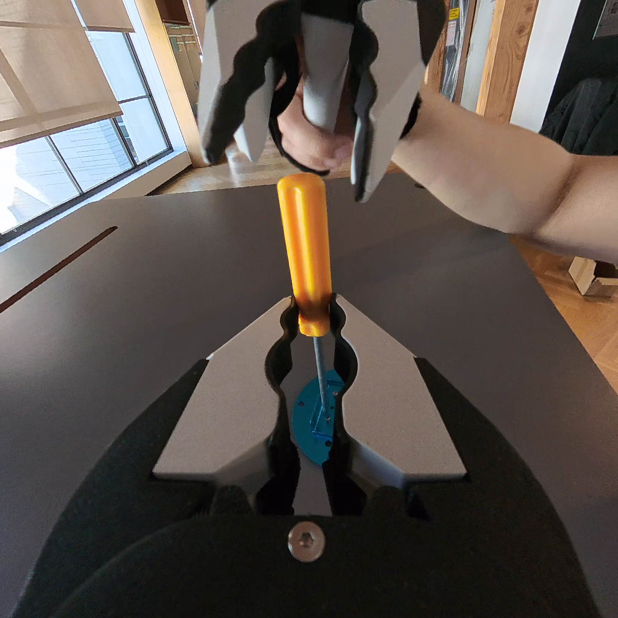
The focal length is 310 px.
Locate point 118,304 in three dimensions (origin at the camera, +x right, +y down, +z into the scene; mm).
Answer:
(-214, -2, 353)

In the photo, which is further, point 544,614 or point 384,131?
point 384,131

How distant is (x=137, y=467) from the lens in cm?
6.4

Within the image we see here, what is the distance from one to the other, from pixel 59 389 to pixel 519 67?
260.2 centimetres

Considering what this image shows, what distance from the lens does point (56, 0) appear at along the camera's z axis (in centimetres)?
372.3

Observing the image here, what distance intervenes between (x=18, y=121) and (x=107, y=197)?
3.285 feet

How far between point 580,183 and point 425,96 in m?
0.157

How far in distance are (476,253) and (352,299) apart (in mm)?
151

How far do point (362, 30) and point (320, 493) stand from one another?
0.718 feet

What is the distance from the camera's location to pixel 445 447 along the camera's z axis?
0.066 m

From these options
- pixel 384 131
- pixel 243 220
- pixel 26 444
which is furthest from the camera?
pixel 243 220

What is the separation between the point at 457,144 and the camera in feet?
0.858

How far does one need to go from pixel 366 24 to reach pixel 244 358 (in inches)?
5.54

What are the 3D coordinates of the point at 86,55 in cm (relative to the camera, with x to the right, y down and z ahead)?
(-271.2, -307.1, 405.8)

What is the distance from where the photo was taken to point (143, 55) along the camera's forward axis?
516.7 cm

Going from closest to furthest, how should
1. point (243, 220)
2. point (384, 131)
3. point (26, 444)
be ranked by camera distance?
point (384, 131) → point (26, 444) → point (243, 220)

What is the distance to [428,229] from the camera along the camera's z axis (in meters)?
0.388

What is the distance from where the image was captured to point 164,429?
0.073 metres

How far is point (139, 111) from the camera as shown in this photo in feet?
17.276

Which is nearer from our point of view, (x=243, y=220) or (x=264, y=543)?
(x=264, y=543)

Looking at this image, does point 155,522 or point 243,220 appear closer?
point 155,522

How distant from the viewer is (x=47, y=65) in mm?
3589

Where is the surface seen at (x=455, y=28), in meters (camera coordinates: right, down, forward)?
(2.109, -3.988, 4.622)
